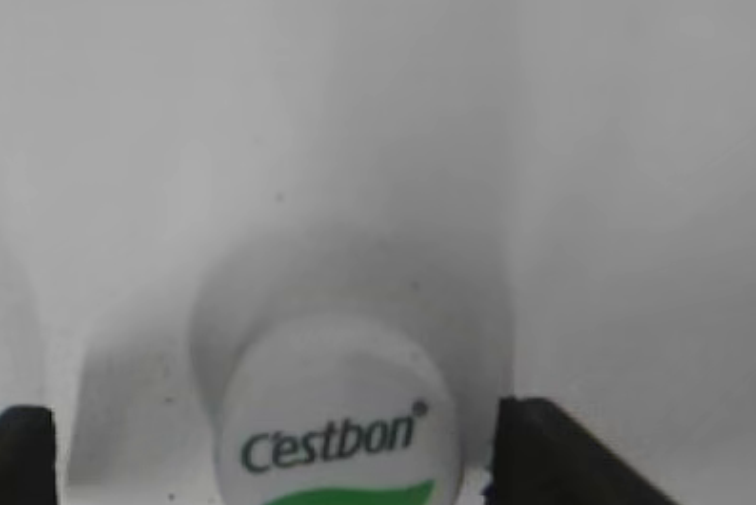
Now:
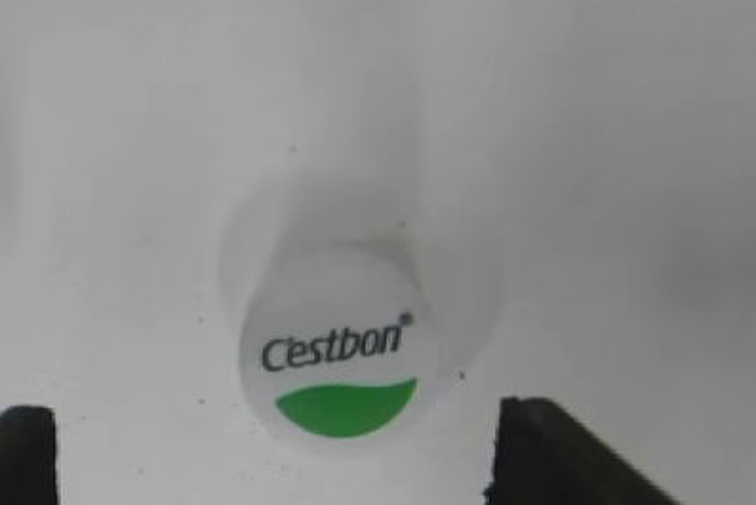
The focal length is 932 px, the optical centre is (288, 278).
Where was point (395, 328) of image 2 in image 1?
[406, 420]
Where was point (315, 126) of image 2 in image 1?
[306, 169]
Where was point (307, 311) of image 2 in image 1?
[298, 397]
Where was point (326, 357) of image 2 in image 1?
[322, 455]
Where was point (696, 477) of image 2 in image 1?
out of view
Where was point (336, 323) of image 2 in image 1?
[334, 413]
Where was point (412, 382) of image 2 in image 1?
[427, 484]
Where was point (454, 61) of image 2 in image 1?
[477, 89]
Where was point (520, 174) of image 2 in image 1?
[558, 226]
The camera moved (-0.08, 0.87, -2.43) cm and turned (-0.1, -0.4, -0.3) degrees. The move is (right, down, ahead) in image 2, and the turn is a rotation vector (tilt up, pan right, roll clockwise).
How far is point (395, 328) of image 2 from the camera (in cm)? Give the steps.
In image 1: (406, 420)
Lens distortion: small
Corrected for the turn = (406, 420) rotated by (0.1, 0.4, 0.3) degrees = (412, 419)
Disparity in y = 419 - 328 = 91 px
Pixels from centre = 419 - 278 = 141 px
Depth = (focal length · move down - pixels from centre · move ahead) / disparity = (932 · 0.87 - 141 · (-2.43)) / 91 = (810.84 - (-342.63)) / 91 = 1153.47 / 91 = 12.7 cm
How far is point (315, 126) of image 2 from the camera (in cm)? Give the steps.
In image 1: (306, 169)
Lens distortion: small
Corrected for the turn = (306, 169) rotated by (0.1, 0.4, 0.3) degrees = (313, 167)
Disparity in y = 167 - 126 = 41 px
Pixels from centre = 167 - 278 = -111 px
Depth = (focal length · move down - pixels from centre · move ahead) / disparity = (932 · 0.87 - (-111) · (-2.43)) / 41 = (810.84 - 269.73) / 41 = 541.11 / 41 = 13.2 cm
